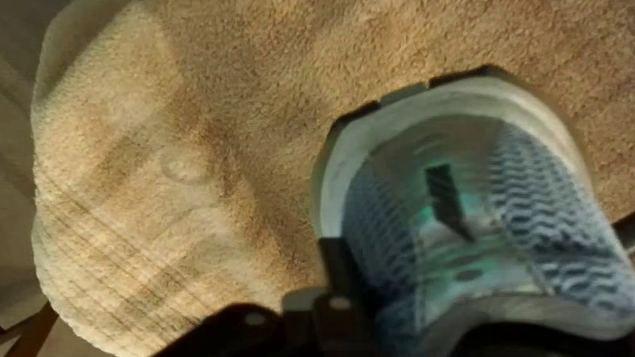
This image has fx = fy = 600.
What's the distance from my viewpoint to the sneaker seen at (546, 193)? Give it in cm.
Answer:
13.7
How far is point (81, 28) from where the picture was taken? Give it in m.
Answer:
0.397
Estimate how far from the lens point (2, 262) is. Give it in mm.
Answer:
1321
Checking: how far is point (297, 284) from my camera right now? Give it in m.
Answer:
0.405
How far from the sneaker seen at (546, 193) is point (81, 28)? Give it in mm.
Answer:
349
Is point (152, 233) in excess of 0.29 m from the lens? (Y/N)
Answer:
Y
